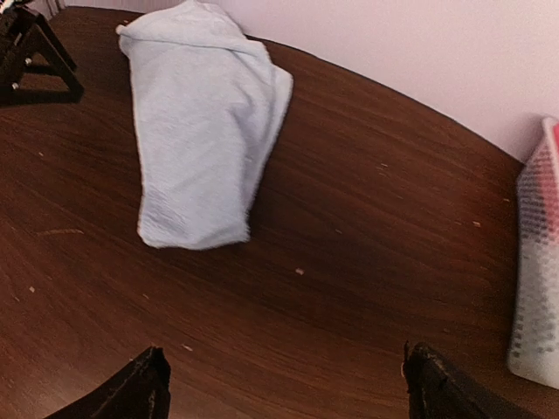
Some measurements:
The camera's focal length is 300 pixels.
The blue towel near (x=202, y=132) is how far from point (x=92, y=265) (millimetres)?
Approximately 155 mm.
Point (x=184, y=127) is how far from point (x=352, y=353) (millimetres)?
Approximately 251 mm.
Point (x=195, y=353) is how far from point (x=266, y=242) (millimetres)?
Approximately 111 mm.
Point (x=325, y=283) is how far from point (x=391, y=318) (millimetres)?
Approximately 70 mm.
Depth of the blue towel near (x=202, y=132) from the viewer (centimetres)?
The camera is 25.2 cm from the blue towel near (x=202, y=132).
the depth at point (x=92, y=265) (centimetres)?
Looks like 21.9 cm.
